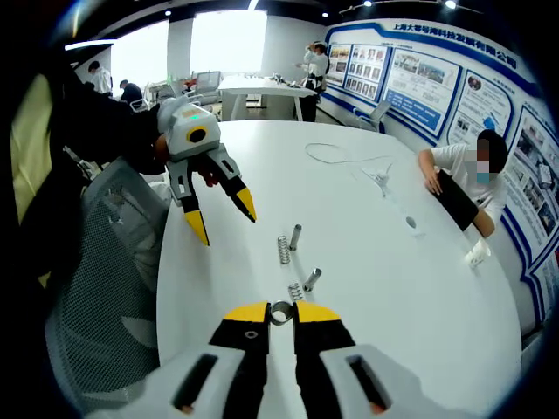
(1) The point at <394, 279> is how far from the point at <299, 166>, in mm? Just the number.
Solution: 392
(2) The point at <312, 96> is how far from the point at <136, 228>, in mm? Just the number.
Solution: 2754
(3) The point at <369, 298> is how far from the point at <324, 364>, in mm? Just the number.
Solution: 278
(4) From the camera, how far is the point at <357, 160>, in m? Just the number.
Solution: 0.618
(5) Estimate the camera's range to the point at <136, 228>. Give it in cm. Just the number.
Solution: 26.6
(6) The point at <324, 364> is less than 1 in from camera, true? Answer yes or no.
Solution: No
